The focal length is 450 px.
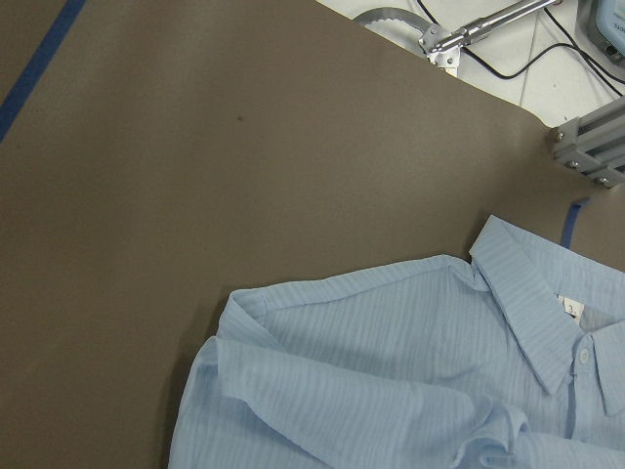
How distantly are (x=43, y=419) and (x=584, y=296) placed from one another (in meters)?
0.39

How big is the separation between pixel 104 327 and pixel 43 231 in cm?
6.4

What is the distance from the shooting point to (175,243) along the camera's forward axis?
27.4 cm

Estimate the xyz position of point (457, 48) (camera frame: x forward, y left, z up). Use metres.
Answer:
(0.495, -0.158, 0.206)

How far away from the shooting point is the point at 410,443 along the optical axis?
0.29m

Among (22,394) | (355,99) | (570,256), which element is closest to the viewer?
(22,394)

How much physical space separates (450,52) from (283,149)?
0.28m

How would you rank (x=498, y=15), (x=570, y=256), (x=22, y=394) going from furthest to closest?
1. (x=498, y=15)
2. (x=570, y=256)
3. (x=22, y=394)

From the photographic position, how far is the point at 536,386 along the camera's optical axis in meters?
0.34

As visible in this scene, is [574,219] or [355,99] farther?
[574,219]

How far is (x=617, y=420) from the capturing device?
0.35 m

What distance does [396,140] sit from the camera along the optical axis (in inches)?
13.41

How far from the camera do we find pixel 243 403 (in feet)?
0.87

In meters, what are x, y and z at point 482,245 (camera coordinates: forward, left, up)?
(0.339, -0.127, -0.006)

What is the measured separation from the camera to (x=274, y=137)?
31.0 centimetres

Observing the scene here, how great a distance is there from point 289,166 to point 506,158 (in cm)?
18.5

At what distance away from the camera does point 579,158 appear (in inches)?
14.60

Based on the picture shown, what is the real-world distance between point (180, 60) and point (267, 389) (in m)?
0.22

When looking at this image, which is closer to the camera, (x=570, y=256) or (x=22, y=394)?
(x=22, y=394)

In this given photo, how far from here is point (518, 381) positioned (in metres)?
0.33

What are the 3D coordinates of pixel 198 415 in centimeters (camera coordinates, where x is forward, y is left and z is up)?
(25.7, 6.5, -10.1)

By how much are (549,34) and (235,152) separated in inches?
19.46

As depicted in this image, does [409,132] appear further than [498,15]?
No
